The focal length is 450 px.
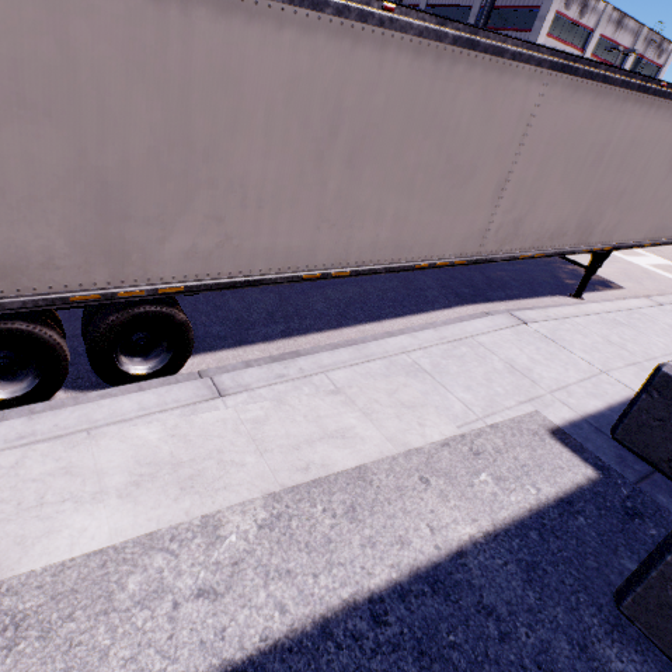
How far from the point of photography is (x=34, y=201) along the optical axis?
3.25 meters

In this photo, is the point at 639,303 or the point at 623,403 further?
the point at 639,303

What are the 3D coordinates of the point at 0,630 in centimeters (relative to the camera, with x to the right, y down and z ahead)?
(-171, 149, 221)

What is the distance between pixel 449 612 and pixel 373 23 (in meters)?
4.74

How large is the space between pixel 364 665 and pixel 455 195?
5.12m

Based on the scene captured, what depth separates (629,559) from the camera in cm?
390

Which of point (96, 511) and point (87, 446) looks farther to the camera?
point (87, 446)

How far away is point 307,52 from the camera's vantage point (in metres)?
3.83

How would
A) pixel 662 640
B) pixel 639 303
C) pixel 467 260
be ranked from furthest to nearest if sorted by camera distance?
pixel 639 303
pixel 467 260
pixel 662 640

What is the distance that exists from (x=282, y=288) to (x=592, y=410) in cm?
455

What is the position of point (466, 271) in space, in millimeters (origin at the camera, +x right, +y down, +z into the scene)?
(2729, -1422, 9838)

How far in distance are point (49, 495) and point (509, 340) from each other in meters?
5.94

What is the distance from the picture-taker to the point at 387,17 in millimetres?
4053

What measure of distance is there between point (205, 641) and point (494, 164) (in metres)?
5.97

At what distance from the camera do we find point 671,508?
181 inches

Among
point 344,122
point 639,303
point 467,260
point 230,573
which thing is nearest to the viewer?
point 230,573

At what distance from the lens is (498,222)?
676 centimetres

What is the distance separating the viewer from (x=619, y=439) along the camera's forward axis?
5.03 meters

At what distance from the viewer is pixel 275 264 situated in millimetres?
4911

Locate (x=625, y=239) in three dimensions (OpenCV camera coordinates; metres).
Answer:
(5.63, -1.96, 9.35)

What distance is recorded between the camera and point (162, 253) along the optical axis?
409 cm

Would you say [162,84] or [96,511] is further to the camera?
[162,84]

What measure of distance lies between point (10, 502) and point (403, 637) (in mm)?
2609
